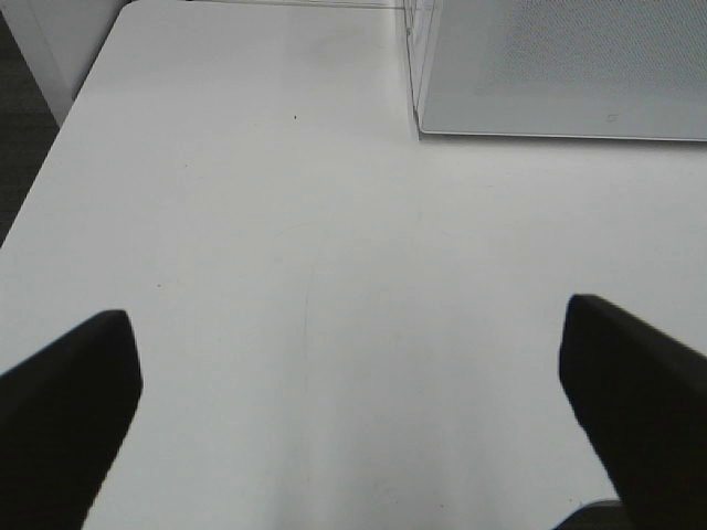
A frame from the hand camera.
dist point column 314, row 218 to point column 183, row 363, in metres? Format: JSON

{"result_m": 0.163}

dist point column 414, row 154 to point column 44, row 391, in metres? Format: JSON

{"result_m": 0.469}

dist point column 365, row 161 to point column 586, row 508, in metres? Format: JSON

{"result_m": 0.329}

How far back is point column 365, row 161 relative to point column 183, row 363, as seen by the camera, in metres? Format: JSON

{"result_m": 0.133}

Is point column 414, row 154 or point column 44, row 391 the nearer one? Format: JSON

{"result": "point column 44, row 391"}

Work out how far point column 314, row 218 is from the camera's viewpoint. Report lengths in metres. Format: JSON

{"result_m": 0.476}

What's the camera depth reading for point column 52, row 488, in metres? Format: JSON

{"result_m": 0.089}

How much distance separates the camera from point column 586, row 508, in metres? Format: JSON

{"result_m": 0.339}

